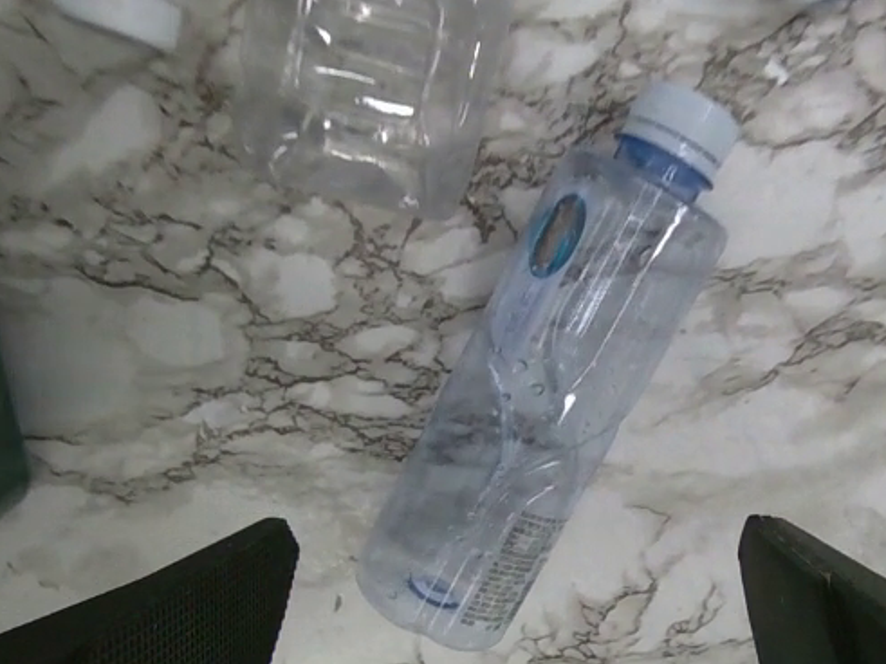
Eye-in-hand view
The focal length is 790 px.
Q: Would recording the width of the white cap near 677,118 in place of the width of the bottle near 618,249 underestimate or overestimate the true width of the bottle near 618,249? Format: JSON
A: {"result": "underestimate"}
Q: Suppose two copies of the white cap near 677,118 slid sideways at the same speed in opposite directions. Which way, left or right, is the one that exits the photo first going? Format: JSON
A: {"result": "right"}
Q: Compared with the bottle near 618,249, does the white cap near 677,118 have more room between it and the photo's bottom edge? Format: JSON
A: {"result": "yes"}
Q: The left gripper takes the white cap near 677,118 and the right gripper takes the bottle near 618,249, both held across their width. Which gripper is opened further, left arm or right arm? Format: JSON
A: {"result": "right arm"}
